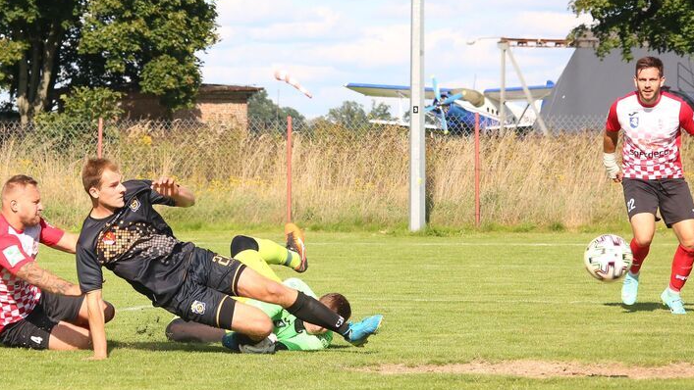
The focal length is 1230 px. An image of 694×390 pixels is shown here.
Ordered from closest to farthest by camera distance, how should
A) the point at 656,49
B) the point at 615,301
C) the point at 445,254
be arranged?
1. the point at 615,301
2. the point at 445,254
3. the point at 656,49

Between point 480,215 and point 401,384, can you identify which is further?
point 480,215

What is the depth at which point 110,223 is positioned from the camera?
8285 millimetres

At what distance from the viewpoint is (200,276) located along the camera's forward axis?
8.46 meters

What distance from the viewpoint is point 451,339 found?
9.30 meters

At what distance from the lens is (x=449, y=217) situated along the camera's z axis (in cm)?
2423

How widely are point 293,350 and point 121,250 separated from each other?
58.6 inches

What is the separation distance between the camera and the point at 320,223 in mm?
24089

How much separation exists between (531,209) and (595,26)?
17721mm

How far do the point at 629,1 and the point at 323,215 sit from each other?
58.2 feet

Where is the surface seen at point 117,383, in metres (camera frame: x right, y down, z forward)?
(-1.35, 1.11, 7.24)

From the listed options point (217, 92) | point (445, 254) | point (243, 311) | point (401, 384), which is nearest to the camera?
point (401, 384)

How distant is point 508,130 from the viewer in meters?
25.9

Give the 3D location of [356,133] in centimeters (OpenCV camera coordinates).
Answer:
(20, -127, 2557)

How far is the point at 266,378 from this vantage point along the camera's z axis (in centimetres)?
739

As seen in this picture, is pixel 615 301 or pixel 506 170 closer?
pixel 615 301

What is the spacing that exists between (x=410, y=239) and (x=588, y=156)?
190 inches

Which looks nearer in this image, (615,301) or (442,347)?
(442,347)

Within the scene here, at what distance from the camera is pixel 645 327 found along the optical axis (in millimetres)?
9910

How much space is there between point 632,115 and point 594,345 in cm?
284

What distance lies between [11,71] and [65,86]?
98.1 inches

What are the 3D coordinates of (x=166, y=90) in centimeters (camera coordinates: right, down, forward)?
(-634, -367, 4322)

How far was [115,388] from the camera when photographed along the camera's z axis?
278 inches
